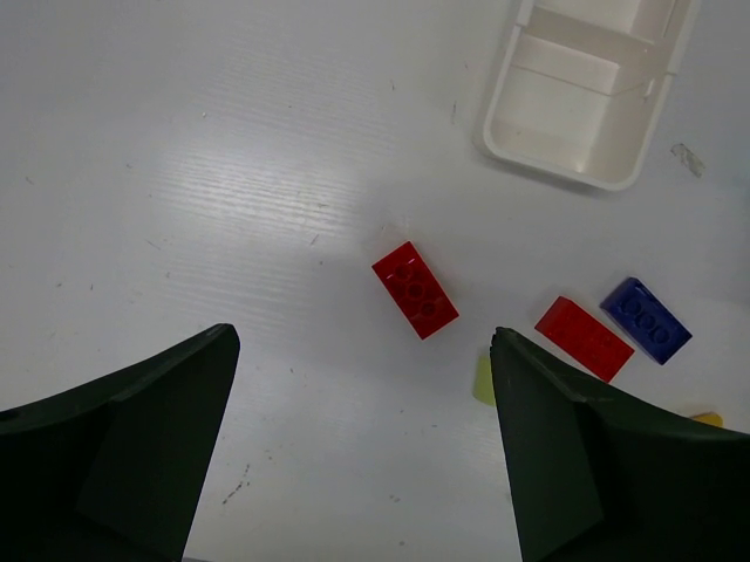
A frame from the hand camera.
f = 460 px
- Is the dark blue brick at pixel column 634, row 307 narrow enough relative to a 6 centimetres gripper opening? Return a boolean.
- true
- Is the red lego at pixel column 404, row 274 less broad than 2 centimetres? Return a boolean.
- false
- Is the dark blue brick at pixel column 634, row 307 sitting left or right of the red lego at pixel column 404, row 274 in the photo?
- right
